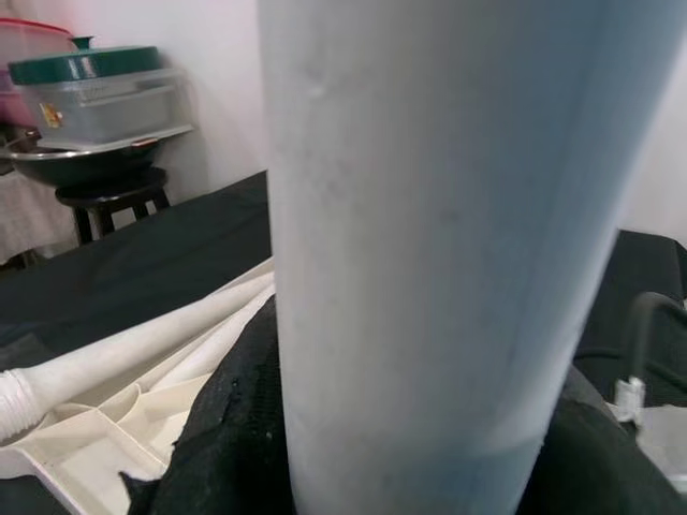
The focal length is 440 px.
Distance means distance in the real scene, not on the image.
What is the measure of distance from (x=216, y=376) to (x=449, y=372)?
0.037 m

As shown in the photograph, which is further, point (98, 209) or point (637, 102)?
point (98, 209)

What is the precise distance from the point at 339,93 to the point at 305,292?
2.5 centimetres

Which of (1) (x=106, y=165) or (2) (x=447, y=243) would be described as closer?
(2) (x=447, y=243)

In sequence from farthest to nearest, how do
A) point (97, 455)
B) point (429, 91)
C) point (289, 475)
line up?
point (97, 455), point (289, 475), point (429, 91)

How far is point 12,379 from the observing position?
0.349 metres

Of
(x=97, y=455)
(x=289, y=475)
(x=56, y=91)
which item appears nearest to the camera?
(x=289, y=475)

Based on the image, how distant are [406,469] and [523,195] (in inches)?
1.54

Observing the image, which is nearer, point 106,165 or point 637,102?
point 637,102

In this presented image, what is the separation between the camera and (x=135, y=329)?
0.422 m

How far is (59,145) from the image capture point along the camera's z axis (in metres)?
0.905

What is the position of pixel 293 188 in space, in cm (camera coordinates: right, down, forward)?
(-0.6, -0.8, 5.1)

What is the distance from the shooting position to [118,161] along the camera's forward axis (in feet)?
2.986

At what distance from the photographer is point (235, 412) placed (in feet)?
0.198

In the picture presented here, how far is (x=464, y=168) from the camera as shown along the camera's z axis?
0.043 metres

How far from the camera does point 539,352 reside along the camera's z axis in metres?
0.056

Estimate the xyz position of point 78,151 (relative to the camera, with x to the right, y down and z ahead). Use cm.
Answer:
(-53.6, -21.5, 85.6)

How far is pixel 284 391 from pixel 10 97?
122.5cm

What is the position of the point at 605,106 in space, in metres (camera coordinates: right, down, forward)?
(0.025, -0.015, 0.042)

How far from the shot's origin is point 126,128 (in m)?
0.927

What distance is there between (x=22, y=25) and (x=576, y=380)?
130.6 cm

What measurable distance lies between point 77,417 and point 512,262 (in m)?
0.399

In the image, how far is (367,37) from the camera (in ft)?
0.129
